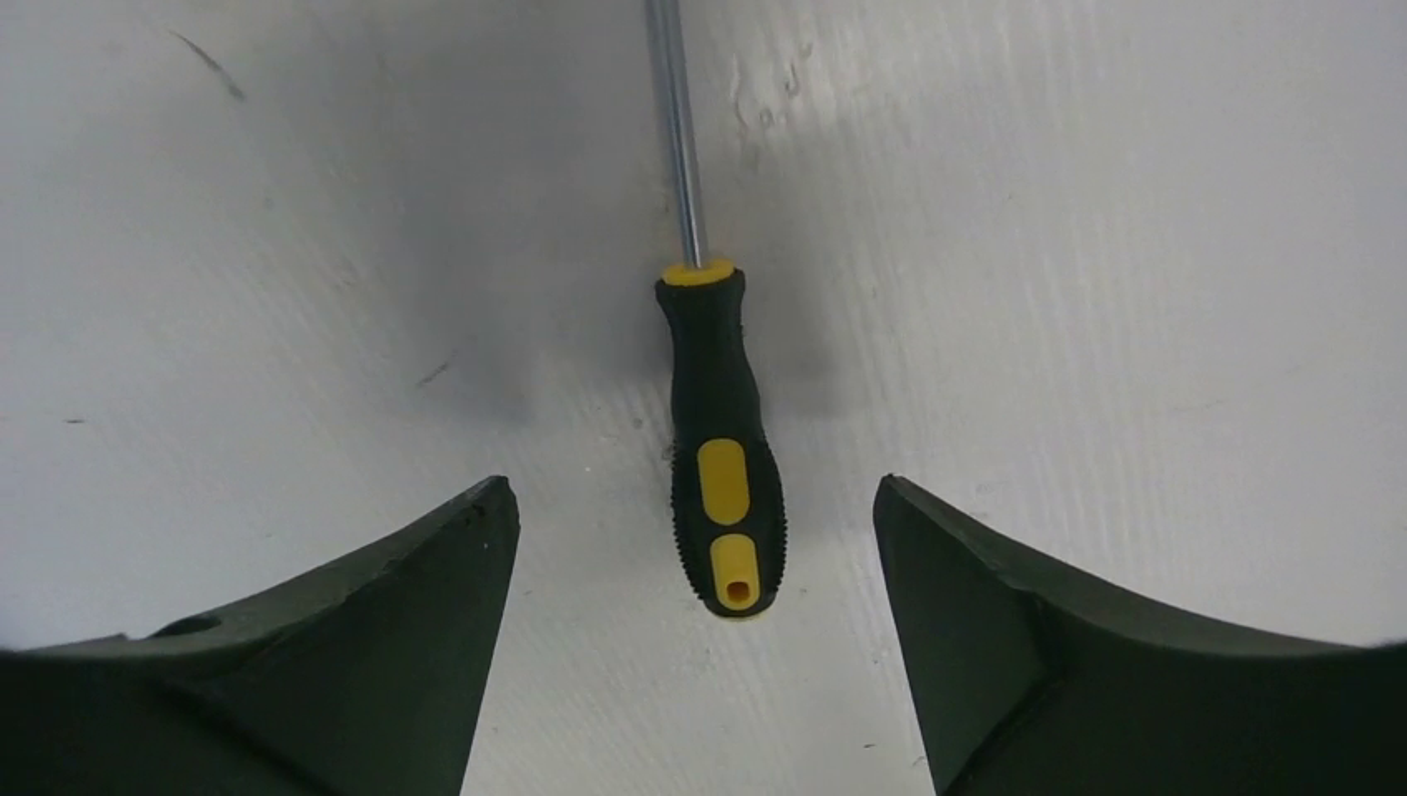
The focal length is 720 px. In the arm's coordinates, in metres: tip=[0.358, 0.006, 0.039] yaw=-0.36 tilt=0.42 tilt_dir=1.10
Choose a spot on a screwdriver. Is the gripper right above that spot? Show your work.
Screwdriver: pixel (725, 490)
Where the gripper would land: (697, 483)
Gap right in the picture ≈ 0.006 m
Gap up in the picture ≈ -0.001 m
Picture right, in the arm's axes = (cos(yaw), sin(yaw)) = (cos(-0.36), sin(-0.36)) = (0.936, -0.352)
Picture up, in the arm's axes = (-sin(yaw), cos(yaw)) = (0.352, 0.936)
Move = gap right × picture right + gap up × picture up = 0.006 × (0.936, -0.352) + (-0.001) × (0.352, 0.936) = (0.005, -0.003) m
Goal = tip + move = (0.358, 0.006) + (0.005, -0.003) = (0.363, 0.003) m
Length of the move = √(0.005² + (-0.003)²) = 0.006 m
Lined up (within 0.02 m)? 0.006 < 0.02, so yes
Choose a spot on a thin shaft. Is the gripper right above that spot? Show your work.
Thin shaft: pixel (686, 153)
Where the gripper would land: (697, 483)
Gap right in the picture ≈ -0.001 m
Gap up in the picture ≈ 0.064 m
Picture right, in the arm's axes = (cos(yaw), sin(yaw)) = (cos(-0.36), sin(-0.36)) = (0.936, -0.352)
Picture up, in the arm's axes = (-sin(yaw), cos(yaw)) = (0.352, 0.936)
Move = gap right × picture right + gap up × picture up = -0.001 × (0.936, -0.352) + 0.064 × (0.352, 0.936) = (0.022, 0.060) m
Goal = tip + move = (0.358, 0.006) + (0.022, 0.060) = (0.380, 0.066) m
Length of the move = √(0.022² + 0.060²) = 0.064 m
Lined up (within 0.02 m)? 0.064 ≥ 0.02, so no
